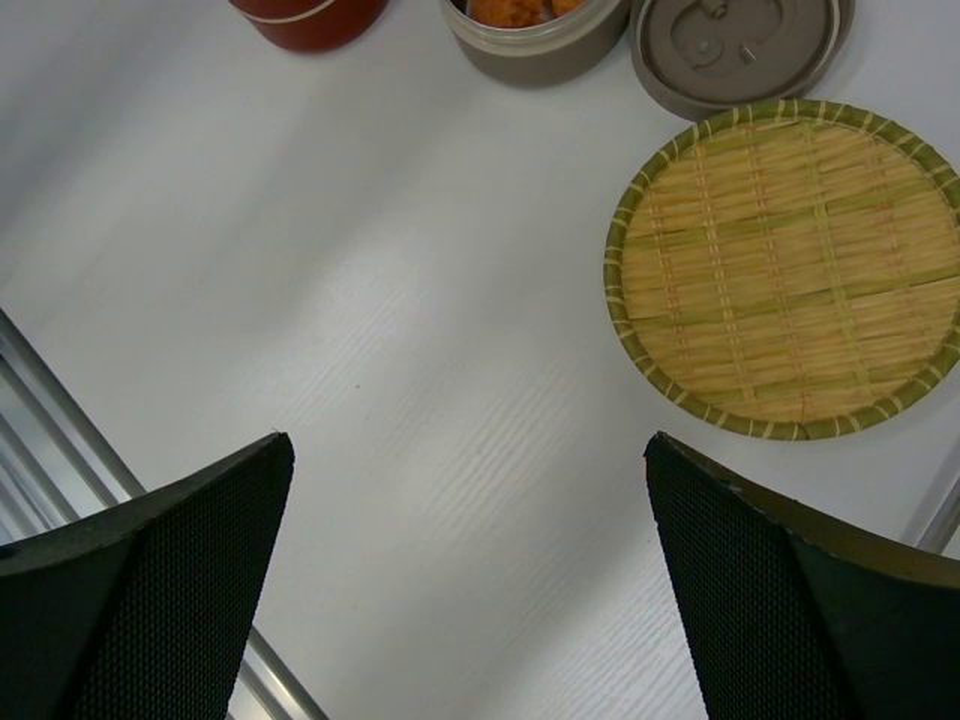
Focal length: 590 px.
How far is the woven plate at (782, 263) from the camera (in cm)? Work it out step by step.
Actual span ≈ 17.7 cm
Edge pixels: (782, 101), (782, 438)
Apparent span = 438 - 101 = 337 px
Distance from the camera = focal length · actual span / apparent span = 590 · 17.7 / 337 = 31.0 cm
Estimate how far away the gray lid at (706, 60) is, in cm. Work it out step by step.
Actual span ≈ 10.4 cm
Edge pixels: (633, 60), (828, 60)
Apparent span = 828 - 633 = 195 px
Distance from the camera = focal length · actual span / apparent span = 590 · 10.4 / 195 = 31.5 cm
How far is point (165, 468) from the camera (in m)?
0.40
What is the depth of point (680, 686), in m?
0.30
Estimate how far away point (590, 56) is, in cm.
34.6
